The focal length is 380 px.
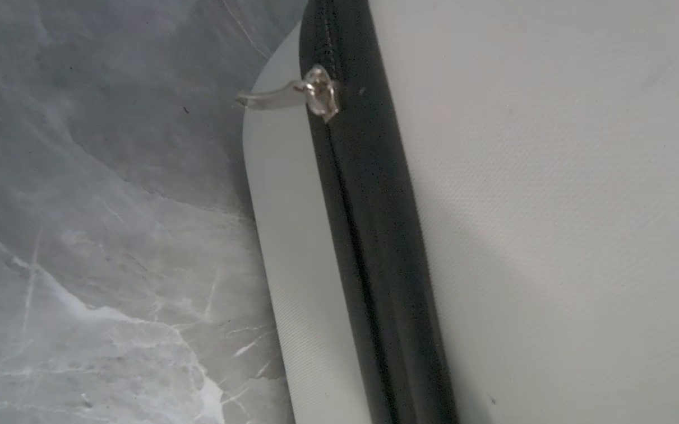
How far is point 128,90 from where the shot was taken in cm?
18.9

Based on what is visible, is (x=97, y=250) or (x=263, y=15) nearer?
(x=97, y=250)

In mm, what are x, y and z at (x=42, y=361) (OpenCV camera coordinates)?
(-115, 56, 155)

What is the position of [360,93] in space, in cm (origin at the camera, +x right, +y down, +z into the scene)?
(0.6, -2.8, 10.0)

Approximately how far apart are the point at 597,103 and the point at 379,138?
0.159 ft

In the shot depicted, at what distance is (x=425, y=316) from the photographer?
0.317 feet

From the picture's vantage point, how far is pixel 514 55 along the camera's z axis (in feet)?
0.236

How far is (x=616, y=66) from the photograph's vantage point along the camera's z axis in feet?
0.199

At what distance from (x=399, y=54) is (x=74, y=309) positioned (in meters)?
0.160

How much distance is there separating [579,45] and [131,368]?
0.195 meters

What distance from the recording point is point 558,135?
0.068 m

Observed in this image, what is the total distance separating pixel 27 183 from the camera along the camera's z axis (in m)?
0.162

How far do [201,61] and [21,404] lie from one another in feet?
0.529

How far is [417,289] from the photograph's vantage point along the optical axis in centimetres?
9.7

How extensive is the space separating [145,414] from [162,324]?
0.038 m

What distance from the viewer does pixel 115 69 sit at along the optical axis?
0.613ft

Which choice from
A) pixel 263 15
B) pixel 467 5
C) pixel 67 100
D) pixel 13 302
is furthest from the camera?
pixel 263 15

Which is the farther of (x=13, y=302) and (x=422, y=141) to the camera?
(x=13, y=302)

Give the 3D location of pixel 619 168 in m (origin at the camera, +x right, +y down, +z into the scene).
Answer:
(0.049, -0.007, 0.062)

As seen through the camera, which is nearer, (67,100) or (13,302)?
(13,302)

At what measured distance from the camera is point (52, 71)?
17.3cm

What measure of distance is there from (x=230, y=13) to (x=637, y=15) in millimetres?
209

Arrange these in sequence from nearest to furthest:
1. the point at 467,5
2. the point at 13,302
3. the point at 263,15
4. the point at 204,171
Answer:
the point at 467,5
the point at 13,302
the point at 204,171
the point at 263,15
